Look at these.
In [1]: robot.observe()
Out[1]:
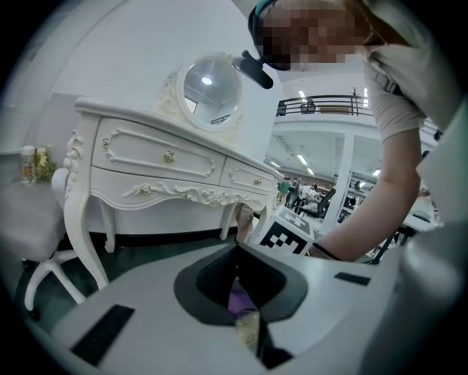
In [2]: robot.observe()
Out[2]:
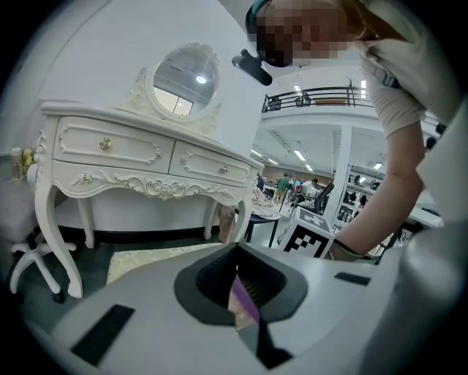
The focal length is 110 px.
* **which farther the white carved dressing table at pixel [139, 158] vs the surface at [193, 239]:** The surface at [193, 239]
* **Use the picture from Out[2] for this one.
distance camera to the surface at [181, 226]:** 0.86 m
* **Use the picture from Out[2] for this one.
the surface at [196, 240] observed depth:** 0.92 m
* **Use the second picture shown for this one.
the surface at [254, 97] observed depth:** 0.95 m
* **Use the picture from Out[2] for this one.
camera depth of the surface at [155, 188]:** 0.32 m
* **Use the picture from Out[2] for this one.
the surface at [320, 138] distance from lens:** 2.71 m
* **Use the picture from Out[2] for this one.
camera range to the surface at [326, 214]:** 1.80 m
